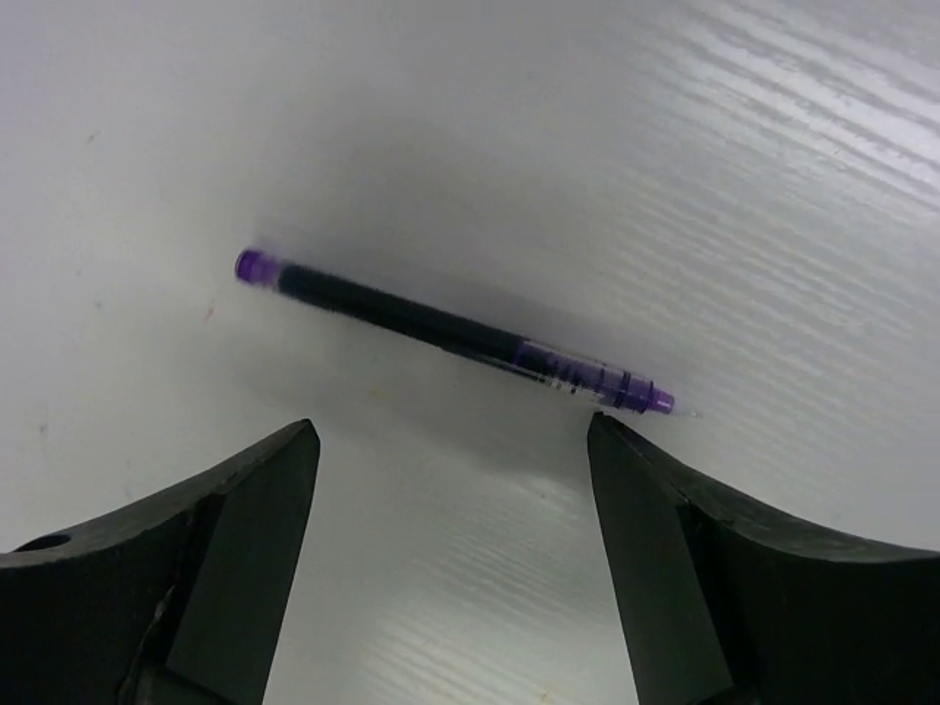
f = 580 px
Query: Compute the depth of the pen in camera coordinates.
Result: Approx. 5.8 inches.
